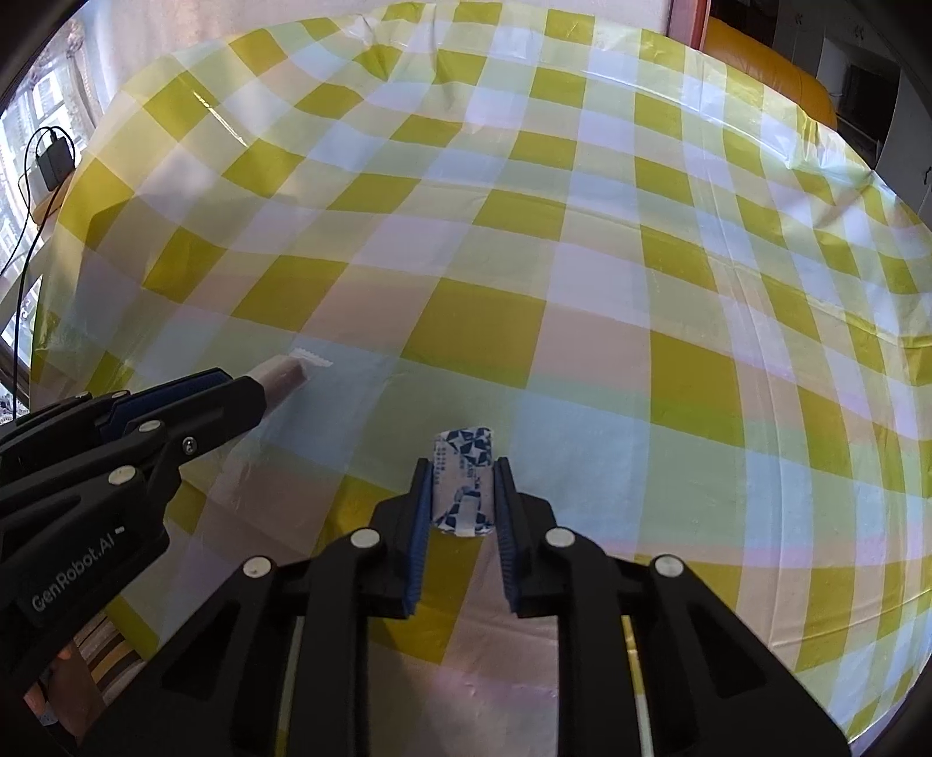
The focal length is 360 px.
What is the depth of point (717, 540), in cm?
11.1
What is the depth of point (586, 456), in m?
0.133
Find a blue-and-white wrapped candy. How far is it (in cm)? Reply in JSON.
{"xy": [462, 472], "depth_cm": 11.5}
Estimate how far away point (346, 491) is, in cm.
12.6
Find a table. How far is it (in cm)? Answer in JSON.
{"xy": [583, 175], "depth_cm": 25.3}
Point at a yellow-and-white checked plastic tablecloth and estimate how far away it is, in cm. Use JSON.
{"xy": [478, 344], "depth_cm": 16.2}
